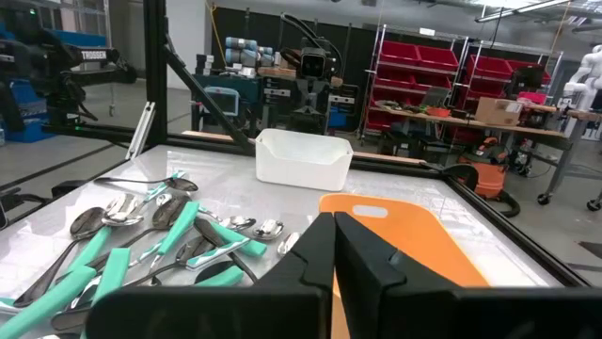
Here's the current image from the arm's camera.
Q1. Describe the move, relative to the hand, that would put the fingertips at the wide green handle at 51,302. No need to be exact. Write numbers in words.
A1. left: twenty-two centimetres, then down: thirteen centimetres, then forward: ten centimetres

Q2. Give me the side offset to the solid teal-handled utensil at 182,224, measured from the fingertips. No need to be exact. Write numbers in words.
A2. left: sixteen centimetres

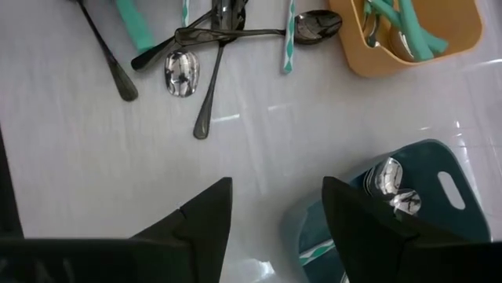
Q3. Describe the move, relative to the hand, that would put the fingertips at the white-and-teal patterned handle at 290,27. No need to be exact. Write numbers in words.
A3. right: four centimetres, then up: eight centimetres, then forward: twenty-five centimetres

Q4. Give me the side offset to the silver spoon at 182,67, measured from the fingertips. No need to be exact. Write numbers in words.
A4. left: nine centimetres

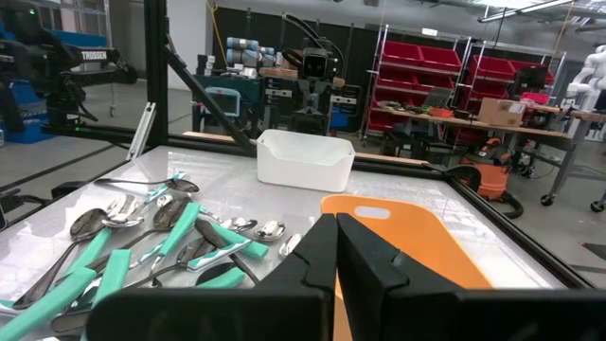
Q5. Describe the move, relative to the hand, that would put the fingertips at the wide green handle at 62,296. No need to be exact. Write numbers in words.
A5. left: twenty-one centimetres, then down: thirteen centimetres, then forward: eleven centimetres

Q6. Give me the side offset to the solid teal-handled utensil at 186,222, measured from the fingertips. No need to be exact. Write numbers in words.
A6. left: sixteen centimetres

